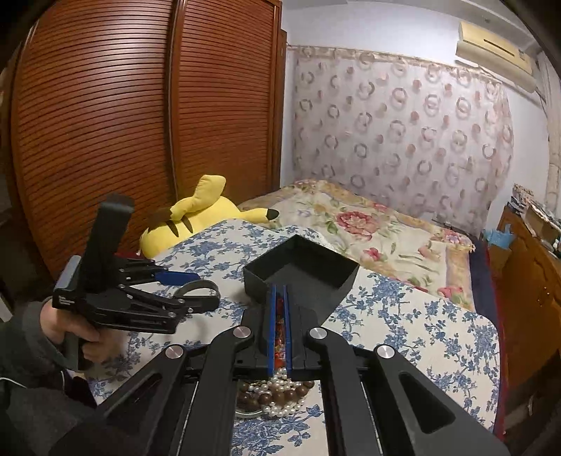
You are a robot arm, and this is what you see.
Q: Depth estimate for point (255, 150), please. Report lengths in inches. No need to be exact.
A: 50 inches
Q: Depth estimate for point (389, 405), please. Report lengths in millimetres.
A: 44 millimetres
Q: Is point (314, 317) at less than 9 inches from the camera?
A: yes
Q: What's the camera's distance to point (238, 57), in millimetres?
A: 837 millimetres
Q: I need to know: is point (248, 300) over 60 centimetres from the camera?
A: no
